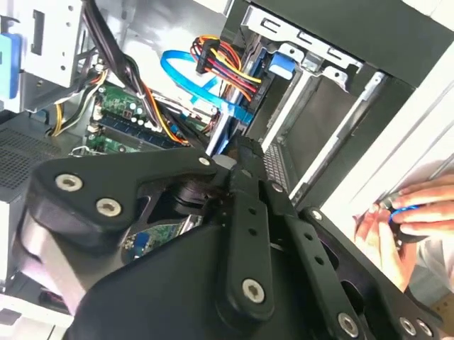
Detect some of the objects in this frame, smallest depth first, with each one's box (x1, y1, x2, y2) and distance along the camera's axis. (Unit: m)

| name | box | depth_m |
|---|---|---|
| metal drive bay bracket | [242, 6, 362, 70] | 0.170 |
| metal drive bay bracket | [21, 0, 82, 87] | 0.184 |
| blue plastic latch | [269, 52, 295, 80] | 0.192 |
| metal drive bay bracket | [264, 42, 354, 92] | 0.195 |
| metal drive bay bracket | [289, 72, 386, 203] | 0.197 |
| multicolored power cable | [190, 35, 261, 101] | 0.199 |
| green motherboard | [100, 85, 145, 120] | 0.357 |
| green motherboard | [86, 134, 141, 154] | 0.389 |

